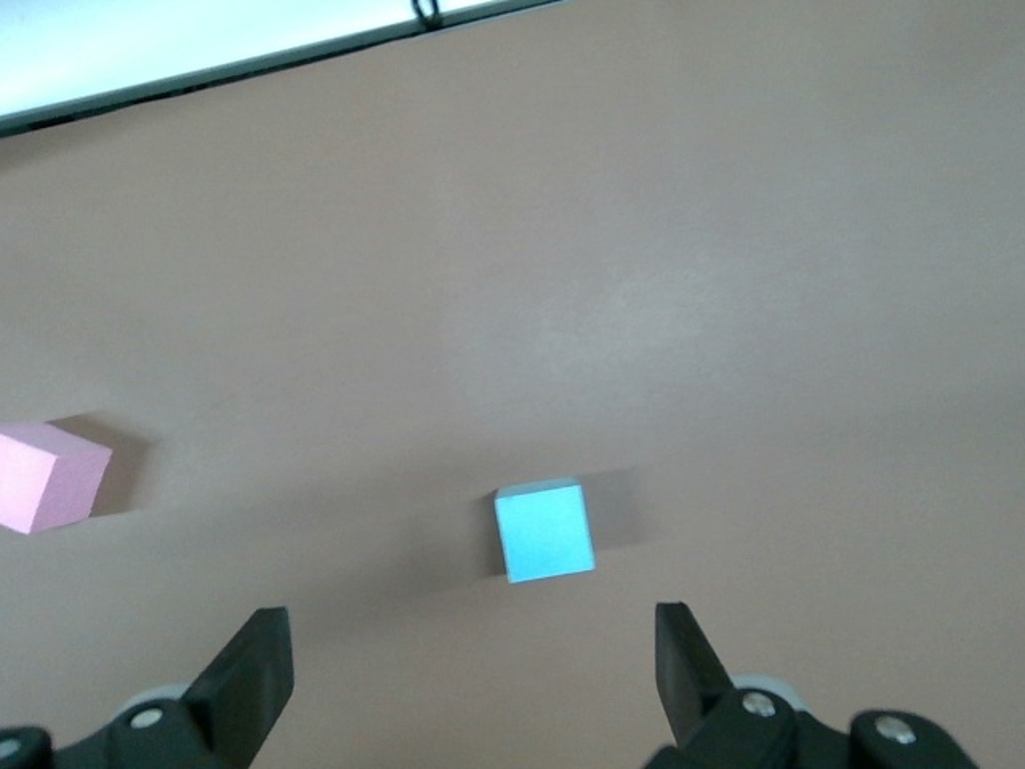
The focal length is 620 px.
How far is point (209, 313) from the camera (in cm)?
50.0
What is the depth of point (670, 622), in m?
0.137
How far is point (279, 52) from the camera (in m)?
0.503
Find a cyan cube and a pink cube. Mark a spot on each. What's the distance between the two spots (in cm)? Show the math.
Cyan cube: pixel (542, 516), depth ≈ 42.8 cm
Pink cube: pixel (52, 468), depth ≈ 44.3 cm
Offset across the image ≈ 35.4 cm
Depth offset = 44.3 - 42.8 = 1.5 cm
Straight-line distance = sqrt(offset across the image^2 + depth offset^2) = sqrt(35.4^2 + 1.5^2) = 35.4 cm
